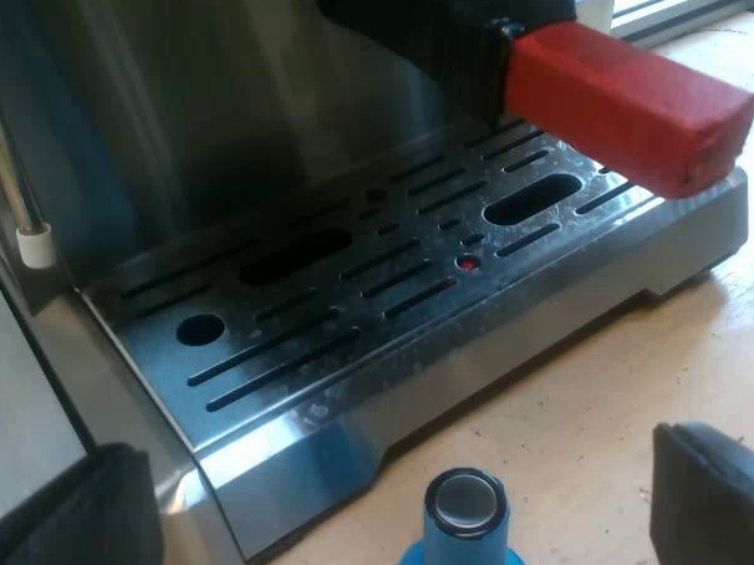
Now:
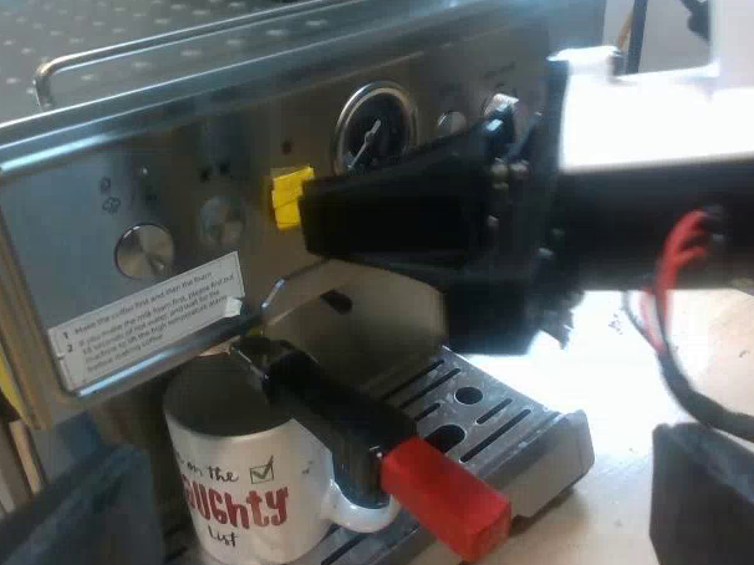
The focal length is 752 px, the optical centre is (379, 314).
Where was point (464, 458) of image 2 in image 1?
[582, 210]
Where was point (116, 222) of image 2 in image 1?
out of view
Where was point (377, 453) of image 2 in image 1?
[505, 29]
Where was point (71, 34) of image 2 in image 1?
out of view
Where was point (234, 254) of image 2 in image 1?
out of view
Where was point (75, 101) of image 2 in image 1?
out of view
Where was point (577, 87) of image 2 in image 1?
out of view
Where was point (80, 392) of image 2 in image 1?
out of view
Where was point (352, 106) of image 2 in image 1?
out of view
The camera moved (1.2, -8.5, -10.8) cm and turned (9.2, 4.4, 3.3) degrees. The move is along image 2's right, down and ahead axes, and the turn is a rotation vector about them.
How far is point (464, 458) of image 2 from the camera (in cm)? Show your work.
In image 1: (582, 210)
Lens distortion: small
Corrected for the turn = (582, 210) rotated by (-9.2, -4.4, -3.3) degrees = (517, 323)
Parallax in y = 323 - 458 = -135 px
Pixels from centre = 323 - 314 = 9 px
Depth = (focal length * move down - pixels from centre * move ahead) / parallax = (752 * (-8.5) - 9 * (-10.8)) / (-135) = (-6392 - (-97.2)) / (-135) = -6294.8 / (-135) = 46.6 cm
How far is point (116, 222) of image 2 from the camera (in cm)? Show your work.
In image 1: out of view, so can't triangulate
Estimated depth: about 23.4 cm
